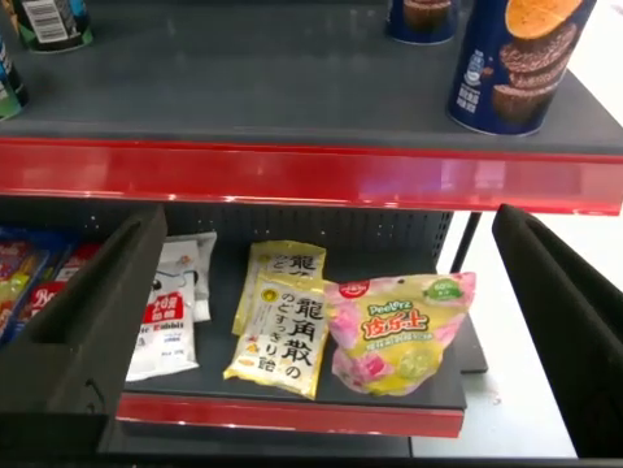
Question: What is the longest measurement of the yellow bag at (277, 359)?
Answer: ~17.8 cm

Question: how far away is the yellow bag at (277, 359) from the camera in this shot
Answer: ~61.1 cm

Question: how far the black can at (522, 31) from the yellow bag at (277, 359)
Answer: ~49.8 cm

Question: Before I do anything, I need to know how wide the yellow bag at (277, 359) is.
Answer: ~11.9 cm

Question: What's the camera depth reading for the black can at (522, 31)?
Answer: ~23.5 cm

